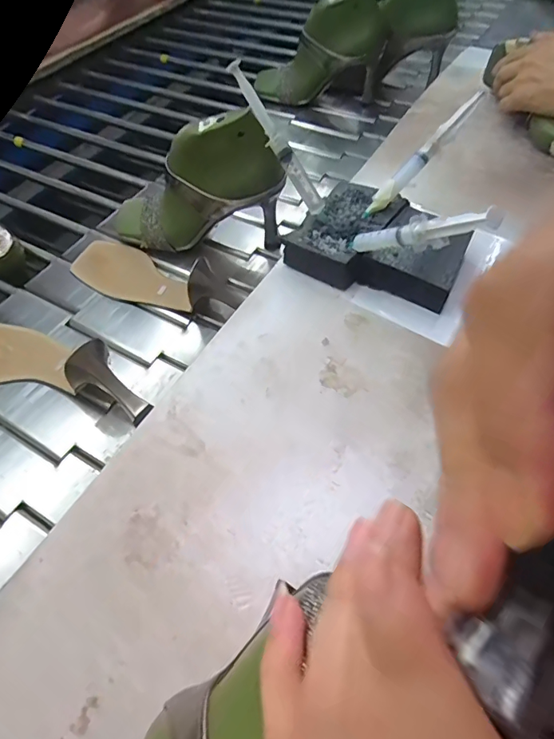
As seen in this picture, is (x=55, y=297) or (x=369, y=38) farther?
(x=369, y=38)

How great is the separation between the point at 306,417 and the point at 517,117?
53.7 cm

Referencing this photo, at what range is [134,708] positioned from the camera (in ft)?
0.92

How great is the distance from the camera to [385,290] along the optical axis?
1.541ft

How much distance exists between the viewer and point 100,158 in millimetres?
777

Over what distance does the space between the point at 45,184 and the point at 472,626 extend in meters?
0.83

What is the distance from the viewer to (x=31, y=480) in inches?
16.99

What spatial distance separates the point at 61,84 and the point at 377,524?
44.27 inches

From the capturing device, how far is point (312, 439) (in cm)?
37.9

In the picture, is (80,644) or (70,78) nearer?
(80,644)

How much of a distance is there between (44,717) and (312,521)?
19.8cm

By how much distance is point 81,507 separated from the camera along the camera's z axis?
352mm

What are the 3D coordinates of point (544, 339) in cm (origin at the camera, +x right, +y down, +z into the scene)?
(5.0, -0.6, 9.0)

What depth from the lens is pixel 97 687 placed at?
28.9cm

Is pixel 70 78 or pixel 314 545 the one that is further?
pixel 70 78

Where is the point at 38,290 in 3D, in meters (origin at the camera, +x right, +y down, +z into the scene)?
(-0.295, -0.098, 0.593)

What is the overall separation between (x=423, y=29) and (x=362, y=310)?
2.091ft

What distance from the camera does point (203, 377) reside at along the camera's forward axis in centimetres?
42.3

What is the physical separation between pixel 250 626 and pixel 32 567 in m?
0.16

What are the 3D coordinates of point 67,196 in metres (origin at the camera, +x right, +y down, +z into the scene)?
(-0.319, -0.263, 0.730)

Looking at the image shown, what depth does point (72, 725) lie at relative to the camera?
278mm

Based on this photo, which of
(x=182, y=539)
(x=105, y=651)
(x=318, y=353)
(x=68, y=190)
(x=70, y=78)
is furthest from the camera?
(x=70, y=78)

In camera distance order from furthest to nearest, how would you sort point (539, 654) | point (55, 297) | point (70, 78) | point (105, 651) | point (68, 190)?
1. point (70, 78)
2. point (68, 190)
3. point (55, 297)
4. point (105, 651)
5. point (539, 654)
